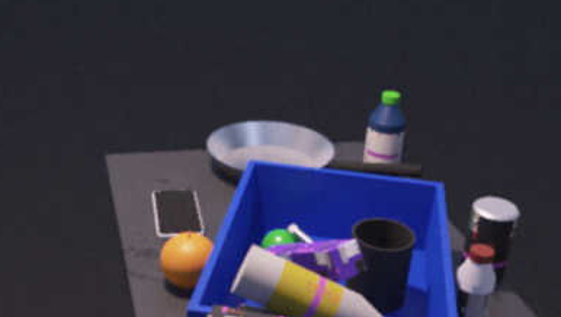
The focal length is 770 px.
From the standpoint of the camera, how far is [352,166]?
137.3 centimetres

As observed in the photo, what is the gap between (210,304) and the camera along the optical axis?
927mm

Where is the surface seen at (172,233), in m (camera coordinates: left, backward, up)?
(0.170, -1.198, -0.118)

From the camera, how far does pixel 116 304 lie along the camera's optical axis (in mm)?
2081

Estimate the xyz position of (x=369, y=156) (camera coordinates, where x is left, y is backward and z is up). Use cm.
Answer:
(-16.6, -142.7, 0.3)

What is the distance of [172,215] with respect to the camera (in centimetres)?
124.7

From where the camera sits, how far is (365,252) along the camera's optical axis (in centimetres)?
101.9

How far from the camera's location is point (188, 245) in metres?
1.052

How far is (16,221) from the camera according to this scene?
2.439 metres

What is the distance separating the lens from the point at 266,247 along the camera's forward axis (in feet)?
3.606

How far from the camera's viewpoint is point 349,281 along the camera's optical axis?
1060mm
